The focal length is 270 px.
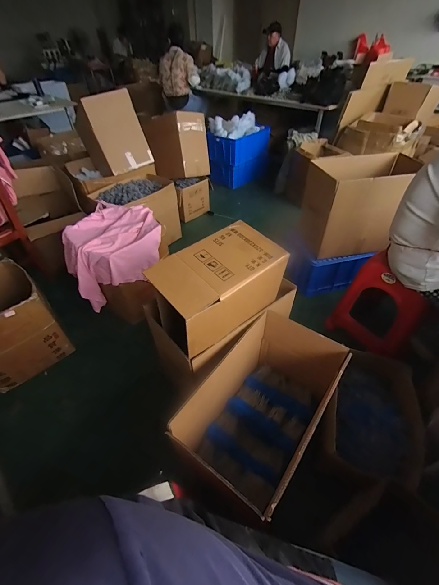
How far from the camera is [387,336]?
4.274 ft

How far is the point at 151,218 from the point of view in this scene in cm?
154.1

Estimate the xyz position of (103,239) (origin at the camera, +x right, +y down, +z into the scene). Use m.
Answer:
(-0.620, -0.283, 1.439)

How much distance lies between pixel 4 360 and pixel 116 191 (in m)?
1.36

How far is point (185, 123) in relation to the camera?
232.0 cm

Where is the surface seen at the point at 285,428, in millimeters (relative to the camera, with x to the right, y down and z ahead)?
(255, 521, 1034)

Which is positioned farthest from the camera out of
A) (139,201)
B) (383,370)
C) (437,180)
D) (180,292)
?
(139,201)

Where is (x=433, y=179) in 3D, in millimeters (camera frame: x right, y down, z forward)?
(736, -388, 926)

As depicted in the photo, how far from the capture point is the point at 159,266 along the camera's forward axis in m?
0.82

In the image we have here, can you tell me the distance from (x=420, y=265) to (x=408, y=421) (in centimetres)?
55.9

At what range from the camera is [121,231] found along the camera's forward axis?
58.92 inches

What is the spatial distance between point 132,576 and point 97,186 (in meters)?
2.51

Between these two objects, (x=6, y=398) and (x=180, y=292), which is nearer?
(x=180, y=292)

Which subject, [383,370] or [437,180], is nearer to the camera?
[437,180]

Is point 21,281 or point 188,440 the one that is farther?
point 21,281

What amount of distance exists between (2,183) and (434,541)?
2.29 metres

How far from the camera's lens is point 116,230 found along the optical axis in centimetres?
150.3

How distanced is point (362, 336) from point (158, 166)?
206.4 centimetres

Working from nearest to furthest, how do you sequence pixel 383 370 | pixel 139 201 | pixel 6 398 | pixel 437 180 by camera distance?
pixel 437 180 → pixel 383 370 → pixel 6 398 → pixel 139 201

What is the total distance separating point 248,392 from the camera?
1.14 m

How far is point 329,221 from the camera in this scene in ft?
4.90

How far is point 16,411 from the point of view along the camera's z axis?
135.1cm

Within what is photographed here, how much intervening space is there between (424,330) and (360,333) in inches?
10.77
